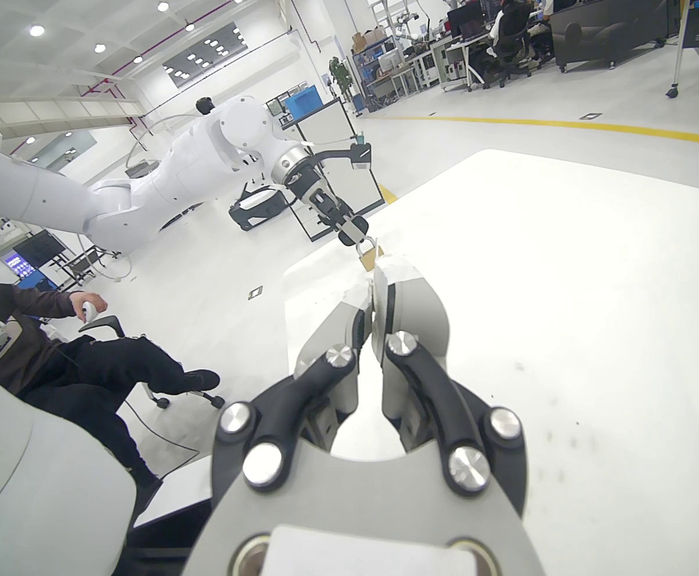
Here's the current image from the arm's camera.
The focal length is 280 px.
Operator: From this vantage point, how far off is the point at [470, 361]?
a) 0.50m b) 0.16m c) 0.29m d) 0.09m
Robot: c)
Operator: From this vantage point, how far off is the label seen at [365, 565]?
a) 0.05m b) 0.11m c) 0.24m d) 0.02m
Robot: a)
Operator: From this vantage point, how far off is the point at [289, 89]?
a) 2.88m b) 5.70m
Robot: b)
